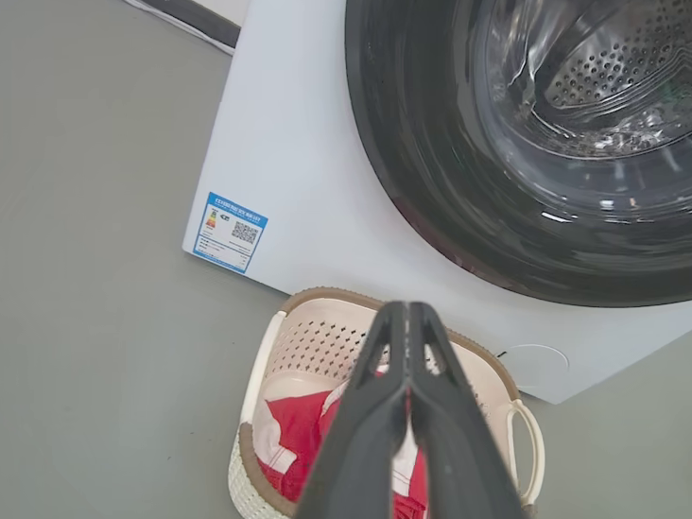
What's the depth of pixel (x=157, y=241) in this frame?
Approximately 63.5 cm.
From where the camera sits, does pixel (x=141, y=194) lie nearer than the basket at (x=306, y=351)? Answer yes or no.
No.
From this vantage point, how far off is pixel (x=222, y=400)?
Approximately 54.4 cm.
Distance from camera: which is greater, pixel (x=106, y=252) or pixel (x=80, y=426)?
Pixel (x=106, y=252).
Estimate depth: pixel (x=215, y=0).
Approximately 93.5 cm.
